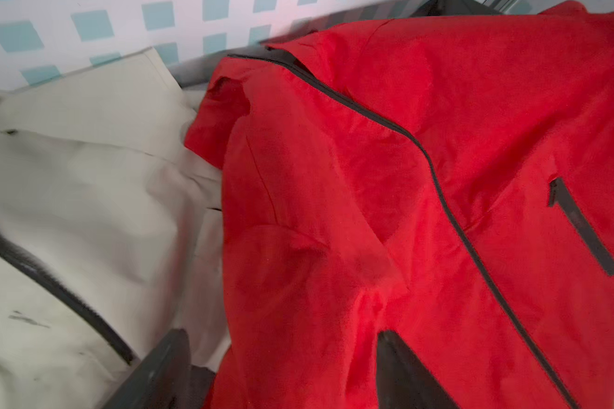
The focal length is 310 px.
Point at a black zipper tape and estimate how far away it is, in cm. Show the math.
Position in the image: (560, 194)
Opposite edges: (549, 184), (610, 275)
Apparent size = sqrt((610 - 549)^2 + (275 - 184)^2) = 110 px
True size: about 10.8 cm
Distance = focal length * true size / apparent size = 310 * 10.8 / 110 = 30.4 cm
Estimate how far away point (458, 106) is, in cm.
30.8
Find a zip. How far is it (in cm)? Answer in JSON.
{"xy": [283, 58], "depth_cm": 33.9}
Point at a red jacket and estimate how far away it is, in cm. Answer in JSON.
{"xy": [395, 148], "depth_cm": 30.7}
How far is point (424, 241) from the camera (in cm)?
29.8
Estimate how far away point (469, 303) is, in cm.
33.0
